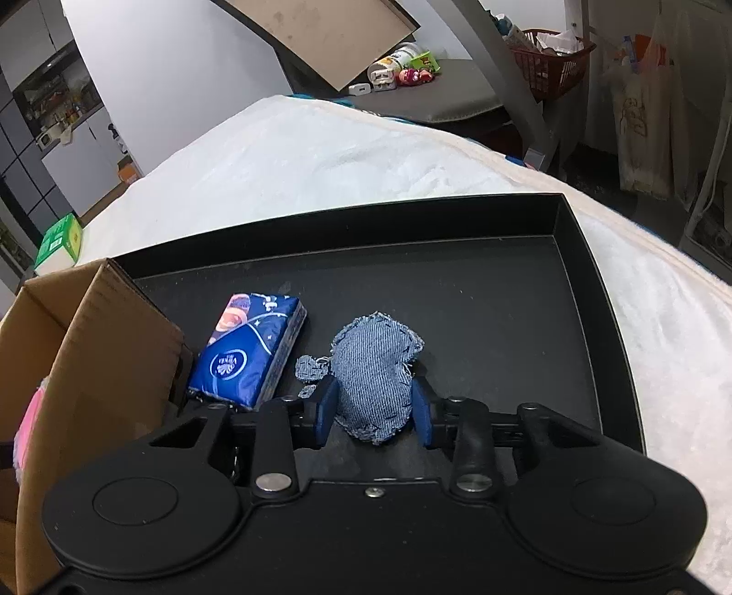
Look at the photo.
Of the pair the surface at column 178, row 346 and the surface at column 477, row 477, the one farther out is the surface at column 178, row 346.
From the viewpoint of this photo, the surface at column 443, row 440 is 3.8 inches away.
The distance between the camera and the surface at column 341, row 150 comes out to 12.5 inches.
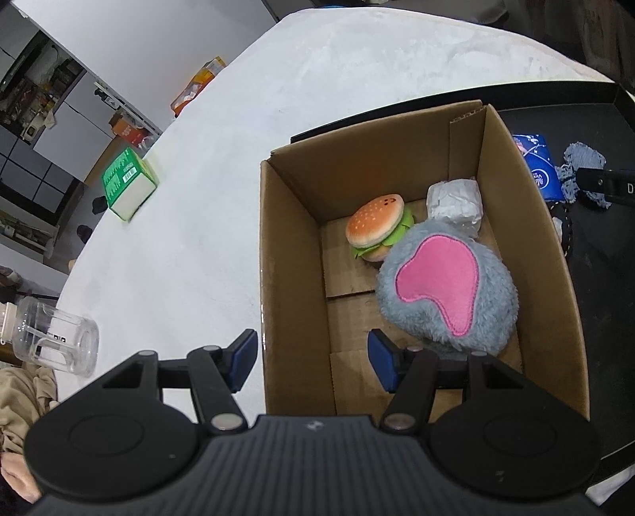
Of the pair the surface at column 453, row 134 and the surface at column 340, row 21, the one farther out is the surface at column 340, row 21.
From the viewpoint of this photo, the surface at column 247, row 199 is 12.3 inches away.
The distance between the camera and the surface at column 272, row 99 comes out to 14.7 inches.
